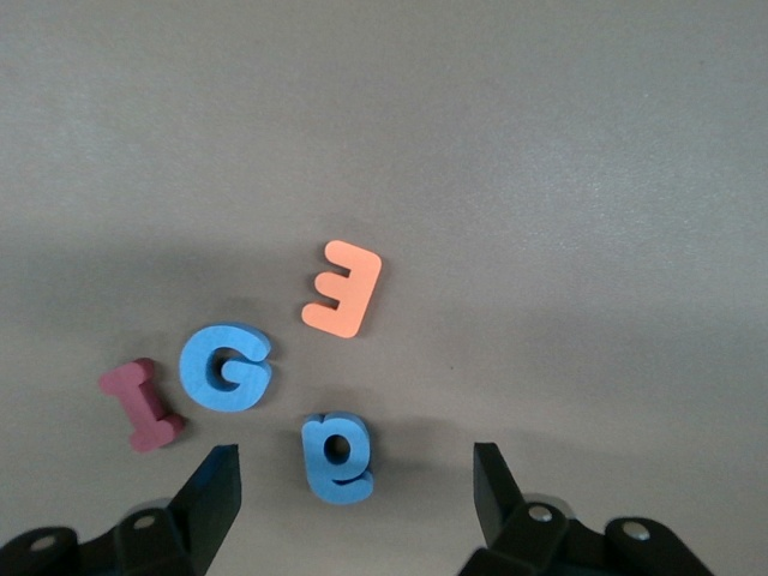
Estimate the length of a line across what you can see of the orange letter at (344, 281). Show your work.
True span ≈ 3.1 cm
Edges: (327, 331), (357, 248)
Apparent span = √((357 − 327)² + (331 − 248)²) = 88 px
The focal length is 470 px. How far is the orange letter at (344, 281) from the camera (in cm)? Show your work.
Depth = focal length × true span / apparent span = 470 × 3.1 / 88 = 16.6 cm
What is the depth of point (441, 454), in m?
0.176
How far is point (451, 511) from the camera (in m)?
0.179
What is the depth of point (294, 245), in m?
0.167
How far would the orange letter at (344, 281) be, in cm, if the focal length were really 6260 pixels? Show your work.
Depth = focal length × true span / apparent span = 6260 × 3.1 / 88 = 220.5 cm
